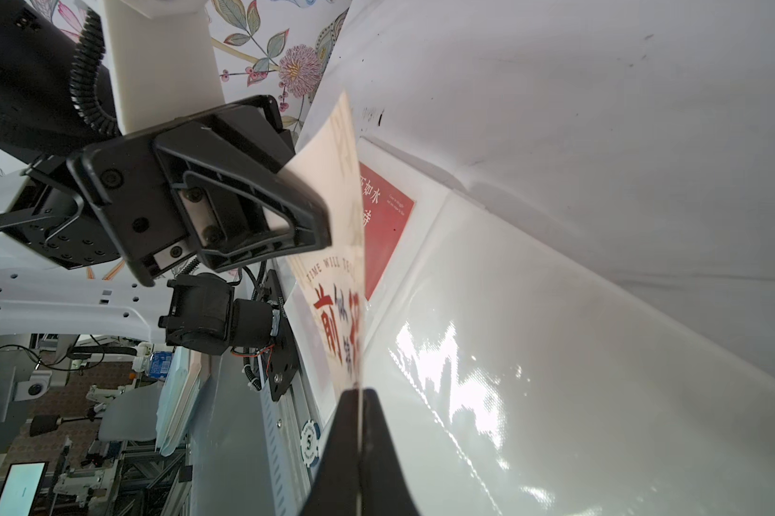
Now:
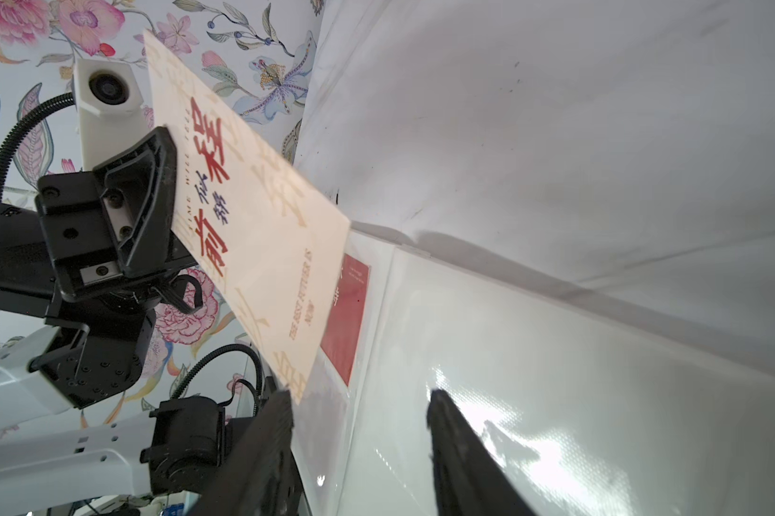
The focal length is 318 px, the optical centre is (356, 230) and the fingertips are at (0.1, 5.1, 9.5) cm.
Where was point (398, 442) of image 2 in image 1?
[415, 358]
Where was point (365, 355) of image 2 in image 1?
[395, 280]
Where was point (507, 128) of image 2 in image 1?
[611, 107]
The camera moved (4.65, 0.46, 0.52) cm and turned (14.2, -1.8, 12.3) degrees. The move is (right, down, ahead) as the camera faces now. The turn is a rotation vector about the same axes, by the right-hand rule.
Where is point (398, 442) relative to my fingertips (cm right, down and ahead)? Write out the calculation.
Match in image 1: (415, 358)
Lens distortion: small
Without the rotation = (415, 358) rotated by (-14.2, 1.8, -12.3) degrees = (474, 443)
Disparity in x = 474 - 398 = 76 px
Pixels from centre = 474 - 356 = 118 px
Depth = (focal length * move right - pixels from centre * move ahead) / disparity = (318 * 4.65 - 118 * 0.52) / 76 = (1478.7 - 61.36) / 76 = 1417.34 / 76 = 18.6 cm
Right of the camera: about 2.5 cm
Down from the camera: about 11.6 cm
Offset = (right, down, depth) - fingertips = (2.5, 11.6, 18.6) - (0.1, 5.1, 9.5) = (2.4, 6.5, 9.1) cm
If I closed now, would that point be between the fingertips? no
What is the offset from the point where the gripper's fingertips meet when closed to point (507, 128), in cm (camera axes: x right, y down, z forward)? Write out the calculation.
Match in image 1: (611, 107)
Lens distortion: small
Without the rotation = (611, 107) rotated by (-14.2, 1.8, -12.3) degrees = (584, 141)
Disparity in x = 584 - 507 = 77 px
Pixels from centre = 584 - 356 = 228 px
Depth = (focal length * move right - pixels from centre * move ahead) / disparity = (318 * 4.65 - 228 * 0.52) / 77 = (1478.7 - 118.56) / 77 = 1360.14 / 77 = 17.7 cm
Right of the camera: about 8.4 cm
Down from the camera: about -5.3 cm
Offset = (right, down, depth) - fingertips = (8.4, -5.3, 17.7) - (0.1, 5.1, 9.5) = (8.3, -10.4, 8.2) cm
If I closed now, would that point be between the fingertips? no
